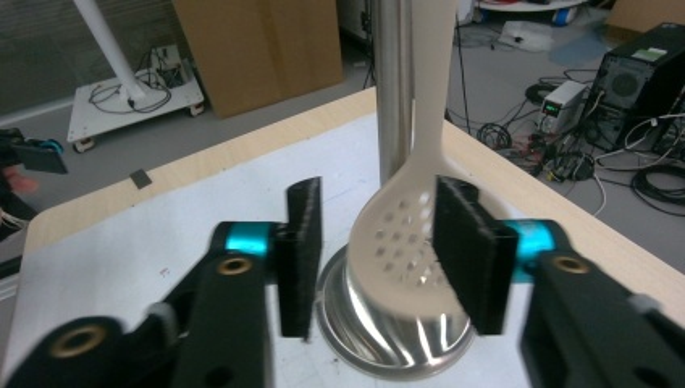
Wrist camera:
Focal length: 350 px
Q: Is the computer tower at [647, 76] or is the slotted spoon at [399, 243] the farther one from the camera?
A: Looks like the computer tower.
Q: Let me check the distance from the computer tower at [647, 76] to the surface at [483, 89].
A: Best guess: 2.5 ft.
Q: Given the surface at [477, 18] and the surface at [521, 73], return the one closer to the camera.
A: The surface at [521, 73] is nearer.
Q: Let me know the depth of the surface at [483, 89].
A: I'd say 6.2 ft.
